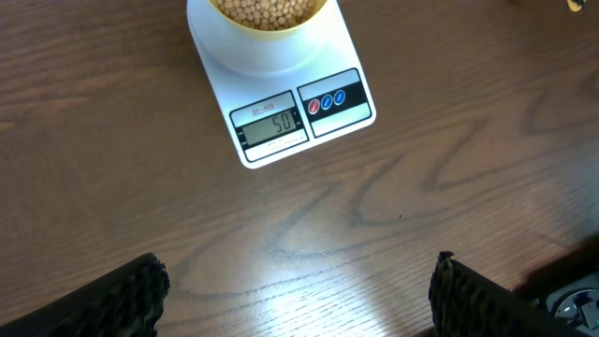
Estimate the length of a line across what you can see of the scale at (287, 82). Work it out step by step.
Real span ~ 15.0 cm
Edge pixels: (213, 88), (349, 36)
Span in the image = sqrt((349 - 213)**2 + (88 - 36)**2) = 146 px
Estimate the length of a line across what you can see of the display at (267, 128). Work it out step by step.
Real span ~ 5.2 cm
Edge pixels: (245, 136), (293, 119)
Span in the image = sqrt((293 - 245)**2 + (136 - 119)**2) = 51 px
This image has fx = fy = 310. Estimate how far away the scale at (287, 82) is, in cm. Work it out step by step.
Distance from the camera = focal length * real span / span in the image = 310 * 15.0 / 146 = 31.8 cm
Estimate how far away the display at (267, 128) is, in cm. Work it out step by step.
Distance from the camera = focal length * real span / span in the image = 310 * 5.2 / 51 = 31.6 cm
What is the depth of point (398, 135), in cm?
34.3
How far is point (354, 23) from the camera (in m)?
0.340
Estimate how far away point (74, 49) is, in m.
0.308
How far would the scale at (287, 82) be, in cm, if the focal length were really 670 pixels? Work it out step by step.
Distance from the camera = focal length * real span / span in the image = 670 * 15.0 / 146 = 68.8 cm
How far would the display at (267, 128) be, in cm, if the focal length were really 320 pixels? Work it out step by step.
Distance from the camera = focal length * real span / span in the image = 320 * 5.2 / 51 = 32.6 cm
